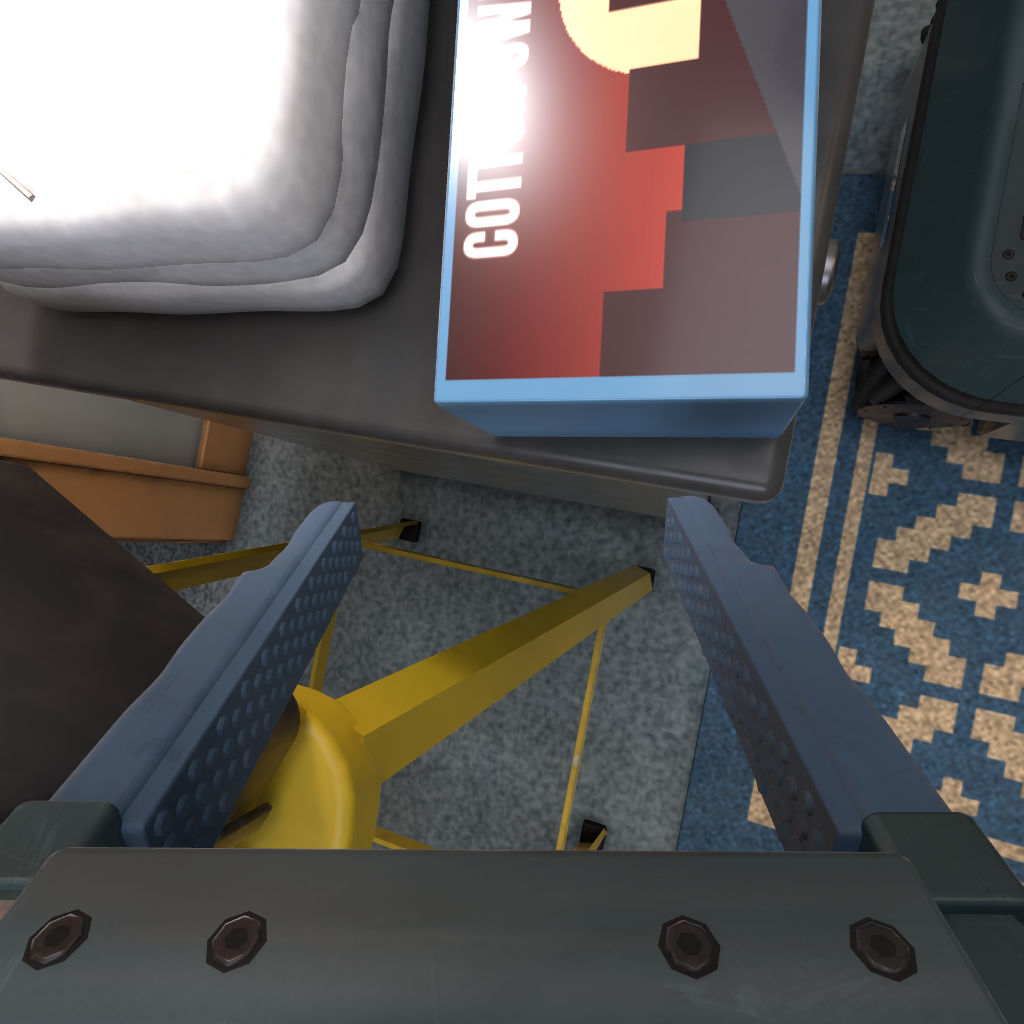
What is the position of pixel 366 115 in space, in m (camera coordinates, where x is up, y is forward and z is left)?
(0.133, 0.211, 0.049)

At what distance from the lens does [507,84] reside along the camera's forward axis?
7.13 inches

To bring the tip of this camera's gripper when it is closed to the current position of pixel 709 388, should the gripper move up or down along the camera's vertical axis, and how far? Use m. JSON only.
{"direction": "up", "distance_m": 0.036}

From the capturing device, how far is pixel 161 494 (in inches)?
34.82

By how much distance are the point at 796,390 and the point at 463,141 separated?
11.9cm

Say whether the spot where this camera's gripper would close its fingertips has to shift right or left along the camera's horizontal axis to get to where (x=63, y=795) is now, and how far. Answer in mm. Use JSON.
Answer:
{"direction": "left", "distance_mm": 56}

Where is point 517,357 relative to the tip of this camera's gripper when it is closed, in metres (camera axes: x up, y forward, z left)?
(0.047, 0.007, -0.002)

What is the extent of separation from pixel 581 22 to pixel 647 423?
113mm

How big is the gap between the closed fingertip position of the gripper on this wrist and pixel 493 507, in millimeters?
746

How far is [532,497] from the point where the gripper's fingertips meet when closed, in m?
0.730

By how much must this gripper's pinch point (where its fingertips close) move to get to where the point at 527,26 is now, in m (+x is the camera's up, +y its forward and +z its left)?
(0.143, 0.012, -0.005)

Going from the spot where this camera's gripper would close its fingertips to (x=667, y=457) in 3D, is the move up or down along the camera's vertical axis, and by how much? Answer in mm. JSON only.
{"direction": "up", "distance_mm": 23}

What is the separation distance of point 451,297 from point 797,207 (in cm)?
9.3

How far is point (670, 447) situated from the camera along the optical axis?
8.49 inches

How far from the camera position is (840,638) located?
0.768m

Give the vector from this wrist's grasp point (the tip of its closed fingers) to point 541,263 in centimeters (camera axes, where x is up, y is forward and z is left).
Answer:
(7.3, 0.7, -0.8)

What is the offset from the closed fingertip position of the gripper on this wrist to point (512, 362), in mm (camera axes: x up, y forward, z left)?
(46, 8, 0)

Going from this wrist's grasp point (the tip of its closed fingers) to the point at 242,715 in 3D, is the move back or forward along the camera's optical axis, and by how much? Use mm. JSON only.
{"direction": "back", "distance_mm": 69}

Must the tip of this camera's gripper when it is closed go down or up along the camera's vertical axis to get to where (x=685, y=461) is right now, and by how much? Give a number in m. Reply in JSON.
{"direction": "up", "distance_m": 0.021}

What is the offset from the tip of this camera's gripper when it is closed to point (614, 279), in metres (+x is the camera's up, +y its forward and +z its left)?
(0.067, 0.001, -0.028)
